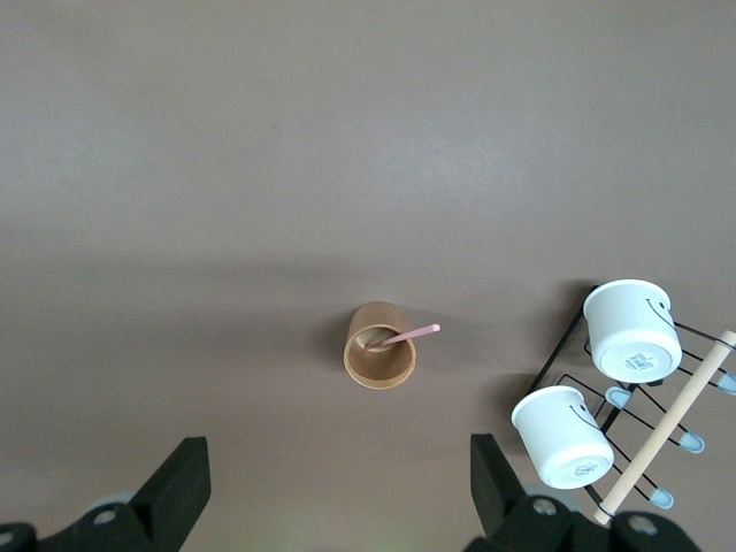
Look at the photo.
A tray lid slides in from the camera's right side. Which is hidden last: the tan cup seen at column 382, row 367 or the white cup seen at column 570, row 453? the tan cup
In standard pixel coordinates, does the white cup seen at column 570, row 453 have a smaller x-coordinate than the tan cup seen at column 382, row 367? no
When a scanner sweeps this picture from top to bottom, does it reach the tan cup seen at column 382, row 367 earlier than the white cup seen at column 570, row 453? yes
